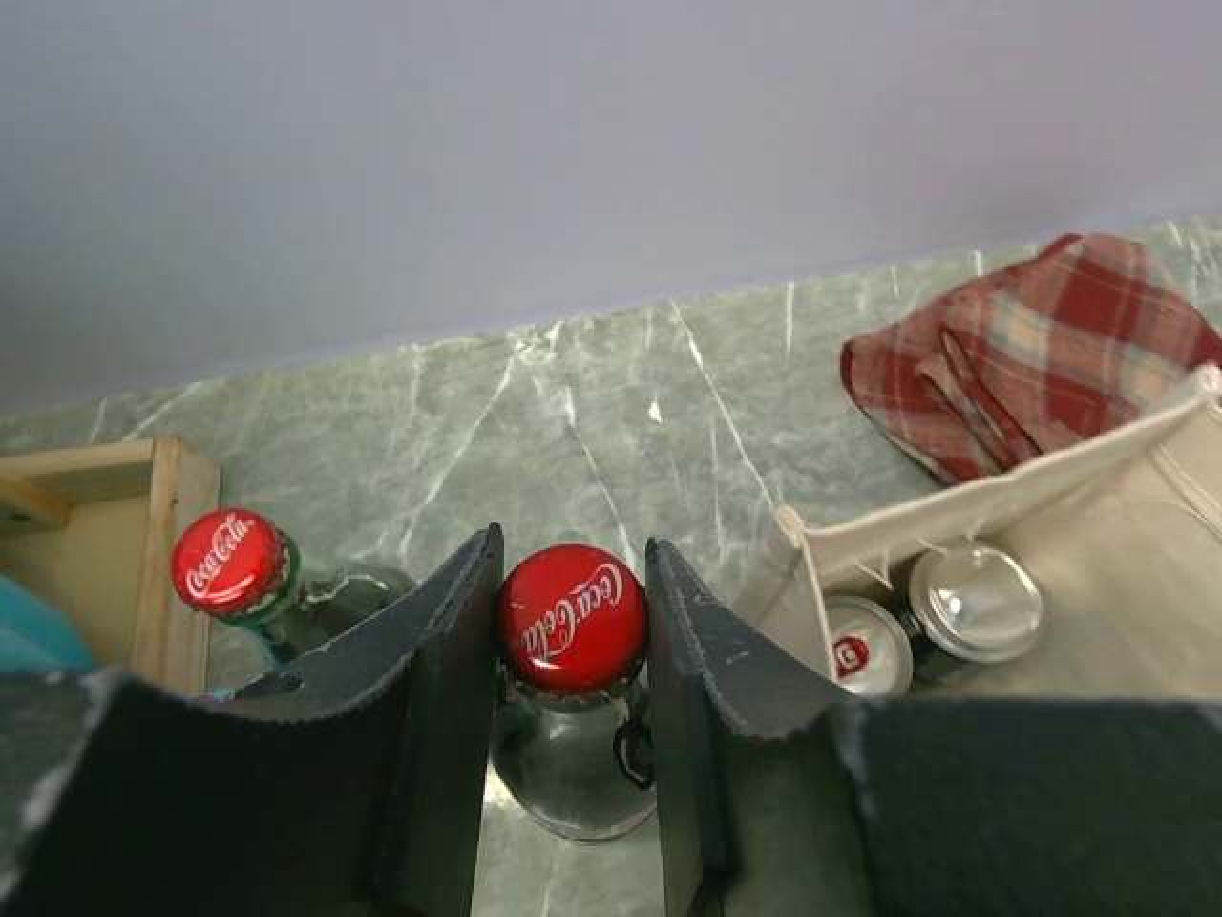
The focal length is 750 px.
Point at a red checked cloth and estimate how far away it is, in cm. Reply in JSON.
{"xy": [1045, 352], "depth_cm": 49.6}
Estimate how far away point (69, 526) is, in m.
0.486
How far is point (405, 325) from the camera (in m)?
0.539
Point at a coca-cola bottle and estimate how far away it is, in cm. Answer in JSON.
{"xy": [239, 572], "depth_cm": 18.3}
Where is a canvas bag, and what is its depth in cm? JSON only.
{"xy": [1114, 516], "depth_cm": 26.9}
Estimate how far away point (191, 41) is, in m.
0.336
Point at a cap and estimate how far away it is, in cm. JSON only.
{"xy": [575, 612], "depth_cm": 10.1}
